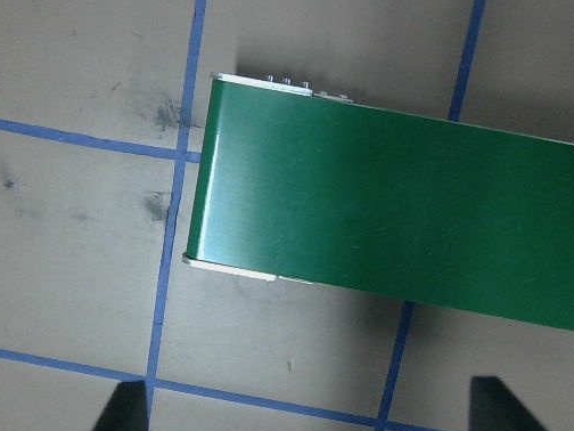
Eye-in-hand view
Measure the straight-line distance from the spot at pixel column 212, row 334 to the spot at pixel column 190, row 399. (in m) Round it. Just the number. 0.08
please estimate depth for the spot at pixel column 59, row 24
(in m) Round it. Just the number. 0.47
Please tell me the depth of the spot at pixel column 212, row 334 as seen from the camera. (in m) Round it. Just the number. 0.53
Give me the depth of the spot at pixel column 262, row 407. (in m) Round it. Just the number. 0.55
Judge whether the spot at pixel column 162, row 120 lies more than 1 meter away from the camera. no
